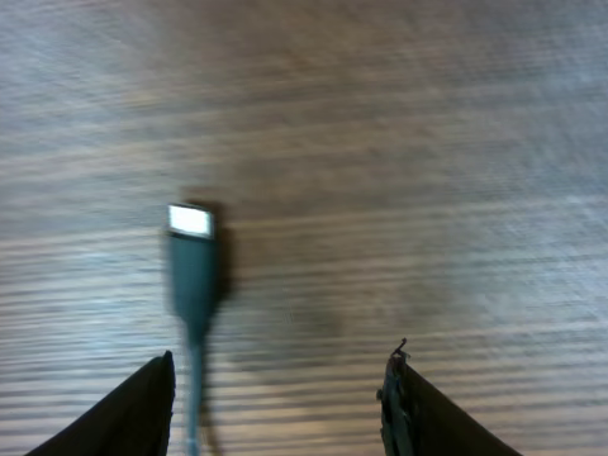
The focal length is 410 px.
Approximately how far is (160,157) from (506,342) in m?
0.10

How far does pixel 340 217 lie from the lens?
0.309 ft

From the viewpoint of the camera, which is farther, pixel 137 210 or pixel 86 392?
pixel 86 392

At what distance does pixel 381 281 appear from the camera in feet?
0.33

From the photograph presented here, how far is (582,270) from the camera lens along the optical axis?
0.10m

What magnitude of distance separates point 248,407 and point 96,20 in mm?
105

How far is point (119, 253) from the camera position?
0.320 ft

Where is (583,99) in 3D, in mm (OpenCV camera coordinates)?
(55, -25, 84)

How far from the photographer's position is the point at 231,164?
0.09 metres

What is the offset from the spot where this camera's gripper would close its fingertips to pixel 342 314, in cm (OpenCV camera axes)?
(1.6, -1.3, 1.1)

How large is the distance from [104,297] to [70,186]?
30 mm

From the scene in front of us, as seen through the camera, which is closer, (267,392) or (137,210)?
(137,210)

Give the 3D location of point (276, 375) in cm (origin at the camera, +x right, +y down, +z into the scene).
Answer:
(-0.8, 4.1, 11.5)

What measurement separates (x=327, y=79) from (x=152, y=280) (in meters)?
0.06

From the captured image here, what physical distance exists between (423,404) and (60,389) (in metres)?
0.10

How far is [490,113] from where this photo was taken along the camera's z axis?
0.09 meters

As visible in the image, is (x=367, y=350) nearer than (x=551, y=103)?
No

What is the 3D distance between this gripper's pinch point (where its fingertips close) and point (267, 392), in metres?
0.03

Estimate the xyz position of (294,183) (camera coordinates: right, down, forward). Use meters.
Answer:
(-0.002, -0.010, 0.090)

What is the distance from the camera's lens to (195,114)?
8.4 cm

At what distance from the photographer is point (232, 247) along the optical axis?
3.82 inches

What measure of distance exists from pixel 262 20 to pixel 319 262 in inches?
2.12

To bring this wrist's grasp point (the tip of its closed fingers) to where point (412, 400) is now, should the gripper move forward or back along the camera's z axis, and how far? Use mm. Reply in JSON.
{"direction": "back", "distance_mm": 19}

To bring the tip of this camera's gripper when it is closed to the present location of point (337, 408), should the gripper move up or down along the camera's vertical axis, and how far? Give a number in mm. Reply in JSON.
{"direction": "down", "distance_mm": 18}

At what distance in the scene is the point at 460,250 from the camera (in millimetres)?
98
